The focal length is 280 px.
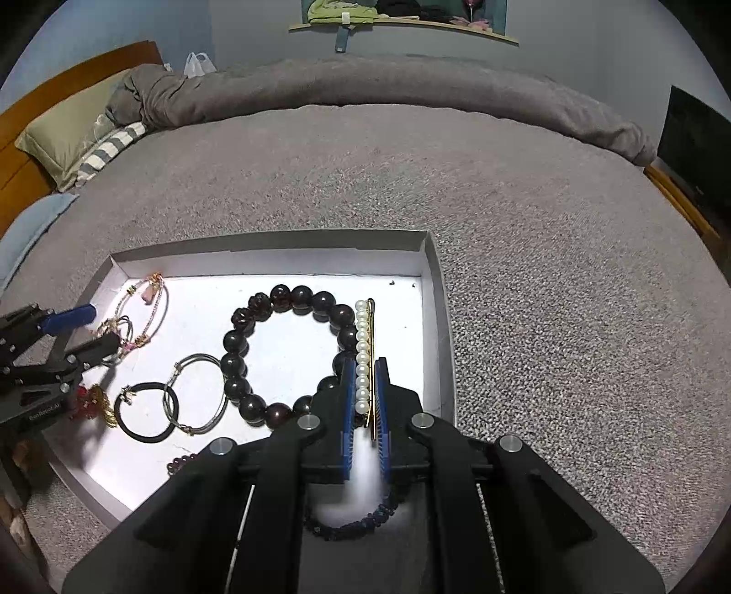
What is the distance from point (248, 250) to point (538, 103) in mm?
673

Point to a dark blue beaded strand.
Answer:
[352, 526]

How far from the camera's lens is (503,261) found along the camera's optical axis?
0.192 metres

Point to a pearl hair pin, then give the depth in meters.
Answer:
(364, 357), 0.130 meters

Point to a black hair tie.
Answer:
(146,411)

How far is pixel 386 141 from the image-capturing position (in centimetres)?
35.2

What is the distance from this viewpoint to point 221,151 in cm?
39.6

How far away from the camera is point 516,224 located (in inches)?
8.76

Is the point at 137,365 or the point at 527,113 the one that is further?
the point at 527,113

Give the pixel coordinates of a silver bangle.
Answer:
[197, 393]

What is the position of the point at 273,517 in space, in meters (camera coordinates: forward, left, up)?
(0.045, 0.019, -0.047)

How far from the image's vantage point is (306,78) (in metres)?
0.491

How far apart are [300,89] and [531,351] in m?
0.669

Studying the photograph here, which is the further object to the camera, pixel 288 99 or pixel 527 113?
pixel 288 99

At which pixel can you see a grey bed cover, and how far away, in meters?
(503, 206), 0.241 meters

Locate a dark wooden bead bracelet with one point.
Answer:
(283, 357)

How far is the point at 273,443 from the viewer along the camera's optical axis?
68mm

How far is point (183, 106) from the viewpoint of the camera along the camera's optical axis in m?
0.553

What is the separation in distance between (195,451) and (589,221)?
1.296ft

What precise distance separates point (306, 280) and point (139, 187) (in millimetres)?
447

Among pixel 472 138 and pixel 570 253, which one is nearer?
pixel 570 253

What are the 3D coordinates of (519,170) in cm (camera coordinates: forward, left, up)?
(29.6, -20.5, 16.7)

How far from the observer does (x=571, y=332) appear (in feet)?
0.484
